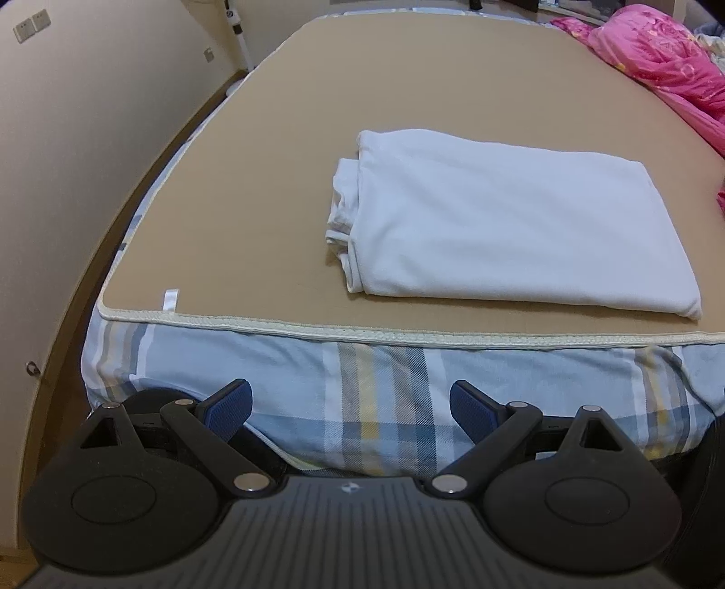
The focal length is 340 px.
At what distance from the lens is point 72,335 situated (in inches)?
42.77

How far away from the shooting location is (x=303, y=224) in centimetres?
40.7

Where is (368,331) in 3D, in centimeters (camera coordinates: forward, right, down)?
(31.7, 1.1, 2.9)

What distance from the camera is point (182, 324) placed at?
352 mm

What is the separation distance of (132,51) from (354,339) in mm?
1881

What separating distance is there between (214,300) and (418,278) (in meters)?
0.228

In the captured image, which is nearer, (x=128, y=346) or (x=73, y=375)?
(x=128, y=346)

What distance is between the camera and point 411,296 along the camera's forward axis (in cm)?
33.5

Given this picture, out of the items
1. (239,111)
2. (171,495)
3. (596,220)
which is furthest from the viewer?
(239,111)

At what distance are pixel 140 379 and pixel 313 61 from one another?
2.904 feet

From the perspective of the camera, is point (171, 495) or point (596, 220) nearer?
point (171, 495)

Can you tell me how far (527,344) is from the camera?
289 millimetres

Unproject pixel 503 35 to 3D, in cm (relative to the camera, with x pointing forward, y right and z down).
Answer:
(87.9, 54.7, -98.7)

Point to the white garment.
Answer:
(508, 222)

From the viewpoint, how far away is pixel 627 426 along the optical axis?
23.9 cm

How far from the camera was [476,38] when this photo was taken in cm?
83.9

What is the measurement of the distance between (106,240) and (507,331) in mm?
1658

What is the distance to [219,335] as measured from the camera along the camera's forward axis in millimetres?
339

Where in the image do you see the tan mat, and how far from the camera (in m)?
(254, 190), 0.459 m
